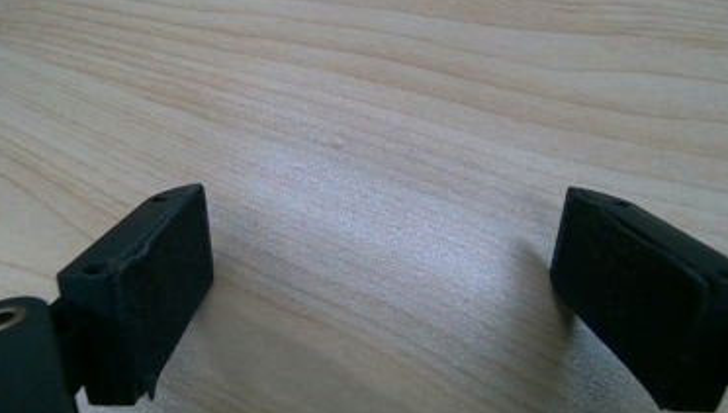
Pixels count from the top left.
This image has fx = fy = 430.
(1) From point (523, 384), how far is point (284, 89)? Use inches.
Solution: 3.9 in
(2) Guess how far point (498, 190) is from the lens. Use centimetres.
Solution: 11.4 cm
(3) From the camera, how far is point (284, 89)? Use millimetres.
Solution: 125 mm
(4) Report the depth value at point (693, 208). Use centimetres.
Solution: 11.4 cm
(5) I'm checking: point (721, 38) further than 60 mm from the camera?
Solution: yes
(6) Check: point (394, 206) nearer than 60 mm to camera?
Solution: no
